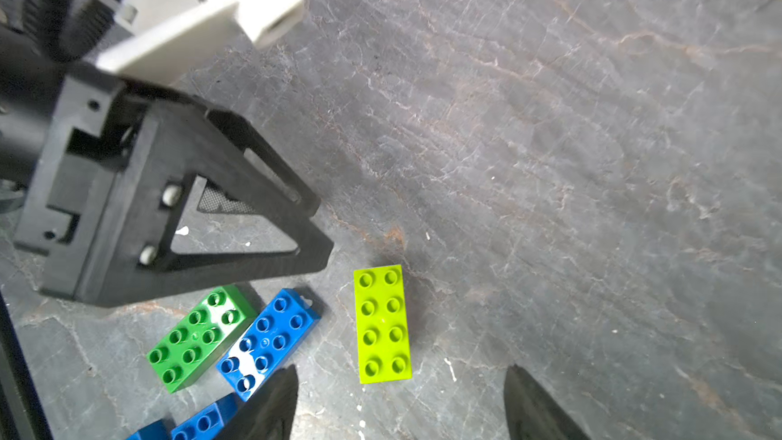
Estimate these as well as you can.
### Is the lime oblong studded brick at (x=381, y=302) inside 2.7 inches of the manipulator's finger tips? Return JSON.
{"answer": false}

